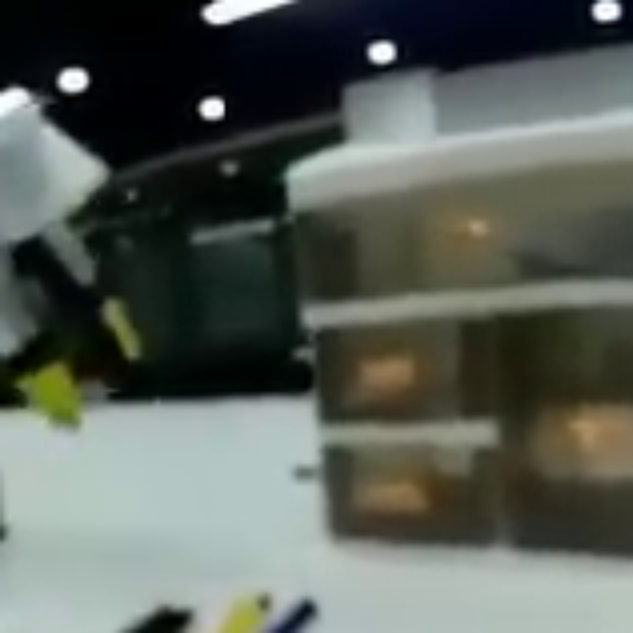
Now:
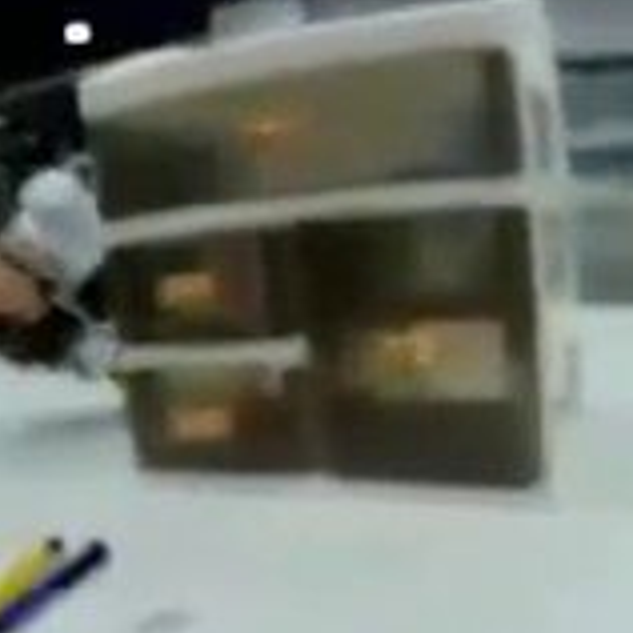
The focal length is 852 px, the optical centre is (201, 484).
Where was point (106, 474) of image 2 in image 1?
[299, 541]
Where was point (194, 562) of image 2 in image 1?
[398, 621]
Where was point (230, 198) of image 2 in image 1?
[430, 289]
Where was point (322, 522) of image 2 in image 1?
[510, 590]
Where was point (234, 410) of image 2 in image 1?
[425, 485]
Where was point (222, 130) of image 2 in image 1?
[424, 226]
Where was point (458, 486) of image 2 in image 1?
[630, 559]
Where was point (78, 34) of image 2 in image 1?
[212, 109]
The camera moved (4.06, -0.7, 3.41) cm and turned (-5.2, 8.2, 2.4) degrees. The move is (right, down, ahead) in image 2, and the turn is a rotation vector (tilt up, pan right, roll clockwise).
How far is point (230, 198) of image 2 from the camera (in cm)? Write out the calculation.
Same point in image 1: (430, 289)
Lens distortion: too large to triangulate
Depth by eye ≈ 39.3 cm
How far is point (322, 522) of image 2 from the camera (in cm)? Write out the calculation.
Same point in image 1: (510, 590)
Lens distortion: too large to triangulate
Depth by eye ≈ 38.6 cm
